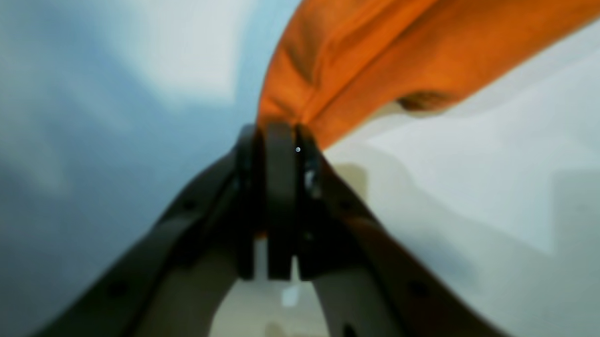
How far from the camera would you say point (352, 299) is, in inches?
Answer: 3.0 in, roughly.
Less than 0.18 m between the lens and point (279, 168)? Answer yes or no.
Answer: Yes.
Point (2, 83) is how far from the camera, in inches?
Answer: It's roughly 8.1 in from the lens.
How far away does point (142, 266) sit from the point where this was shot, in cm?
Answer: Its depth is about 6.4 cm.
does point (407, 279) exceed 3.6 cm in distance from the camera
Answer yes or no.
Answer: Yes.
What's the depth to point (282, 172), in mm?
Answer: Roughly 97 mm.
